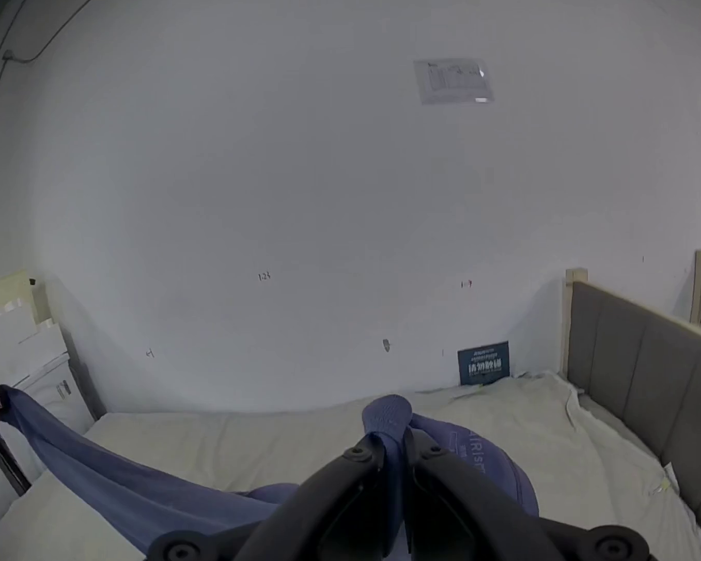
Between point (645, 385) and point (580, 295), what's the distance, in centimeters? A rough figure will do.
They're about 35 cm apart.
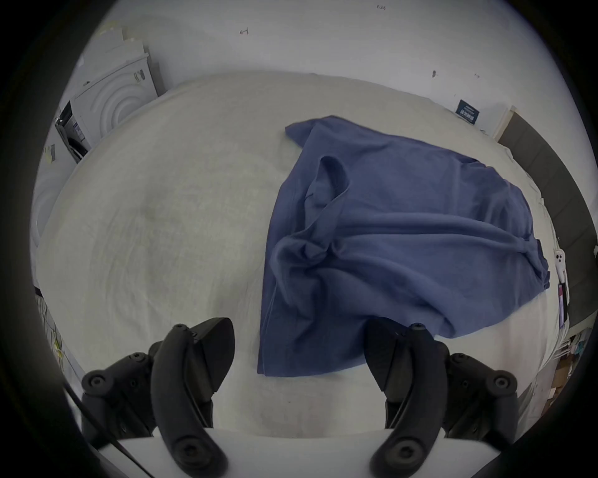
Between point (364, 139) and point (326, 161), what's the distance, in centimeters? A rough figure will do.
They're about 9 cm apart.
